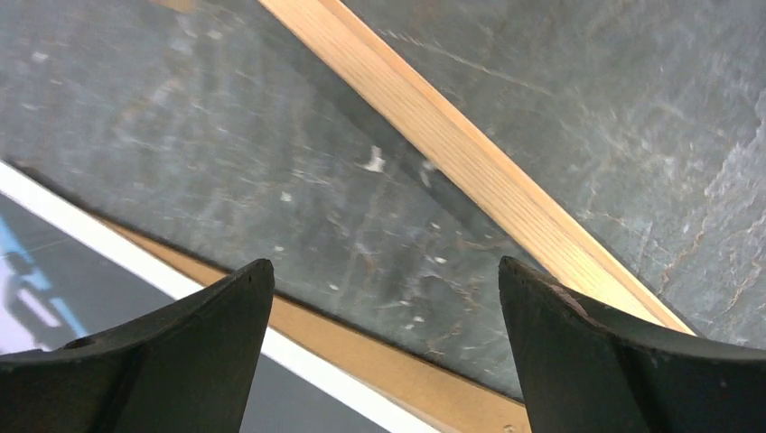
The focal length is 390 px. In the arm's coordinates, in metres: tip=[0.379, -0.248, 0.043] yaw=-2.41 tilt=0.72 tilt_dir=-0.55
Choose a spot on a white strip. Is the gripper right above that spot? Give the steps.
White strip: pixel (43, 203)
Going straight down, the gripper lands at: (399, 246)
Gap right in the image ~ -0.198 m
Gap up in the image ~ 0.015 m
Image right, in the arm's axes = (cos(yaw), sin(yaw)) = (cos(-2.41), sin(-2.41)) = (-0.744, -0.668)
Image up, in the arm's axes = (-sin(yaw), cos(yaw)) = (0.668, -0.744)
Move = gap right * image right + gap up * image up = -0.198 * (-0.744, -0.668) + 0.015 * (0.668, -0.744) = (0.157, 0.121) m
Goal = tip + move = (0.379, -0.248) + (0.157, 0.121) = (0.536, -0.127) m
Distance to move = sqrt(0.157**2 + 0.121**2) = 0.198 m
Lined up (within 0.02 m)? 0.198 >= 0.02, so no
